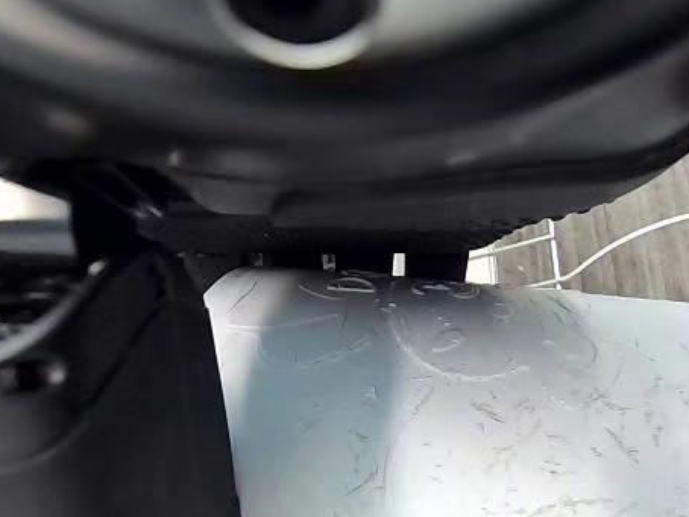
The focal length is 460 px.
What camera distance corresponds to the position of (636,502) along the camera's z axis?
76 mm

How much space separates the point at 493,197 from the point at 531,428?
44mm

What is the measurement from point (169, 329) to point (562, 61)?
0.057 m

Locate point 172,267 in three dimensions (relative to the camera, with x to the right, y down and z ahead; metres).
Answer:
(-0.024, 0.001, 0.065)

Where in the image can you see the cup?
(515, 476)

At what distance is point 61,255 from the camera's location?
0.051 meters

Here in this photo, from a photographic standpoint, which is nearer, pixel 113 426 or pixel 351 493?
pixel 113 426

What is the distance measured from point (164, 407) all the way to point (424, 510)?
1.90 inches

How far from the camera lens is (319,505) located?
0.080 meters

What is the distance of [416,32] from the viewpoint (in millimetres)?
46

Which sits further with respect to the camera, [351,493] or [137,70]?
[351,493]

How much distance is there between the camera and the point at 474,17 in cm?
4.6

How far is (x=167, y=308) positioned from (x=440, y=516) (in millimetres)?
58

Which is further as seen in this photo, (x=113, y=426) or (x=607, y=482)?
(x=607, y=482)

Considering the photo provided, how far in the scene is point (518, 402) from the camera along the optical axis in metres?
0.083

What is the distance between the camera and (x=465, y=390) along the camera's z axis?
8.4 cm

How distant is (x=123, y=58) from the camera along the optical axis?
0.047 metres

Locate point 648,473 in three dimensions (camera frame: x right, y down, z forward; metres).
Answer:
(0.054, 0.038, 0.078)
